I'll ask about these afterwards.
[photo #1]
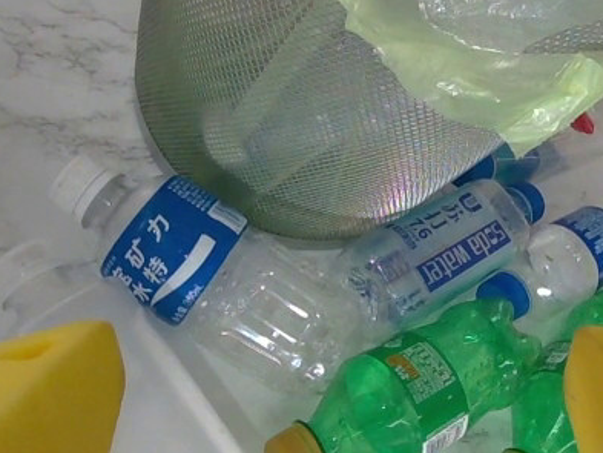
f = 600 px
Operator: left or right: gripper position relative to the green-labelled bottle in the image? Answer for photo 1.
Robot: Left.
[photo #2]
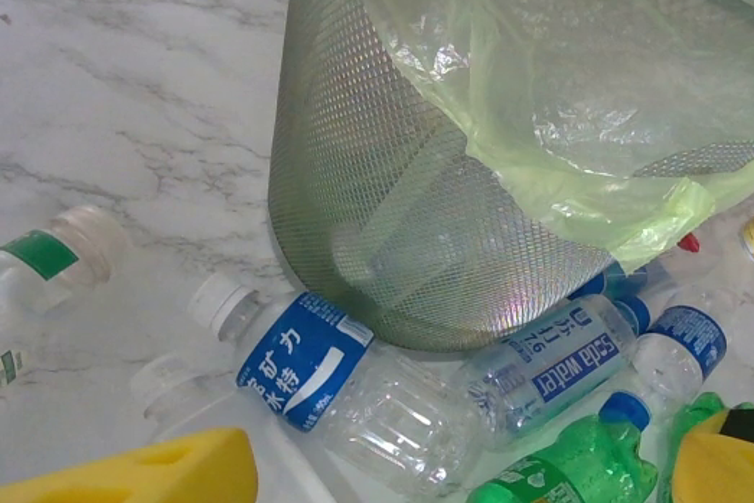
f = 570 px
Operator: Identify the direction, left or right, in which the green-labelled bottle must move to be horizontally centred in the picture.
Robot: Right.
